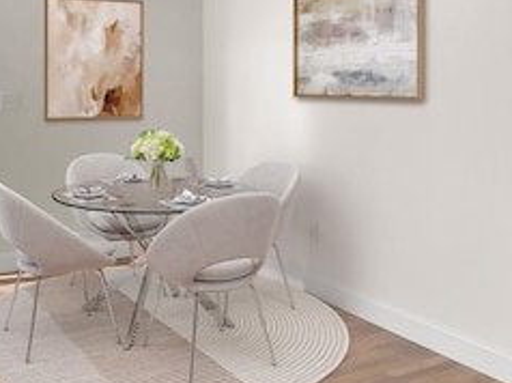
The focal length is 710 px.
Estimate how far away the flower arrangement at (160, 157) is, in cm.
389.8
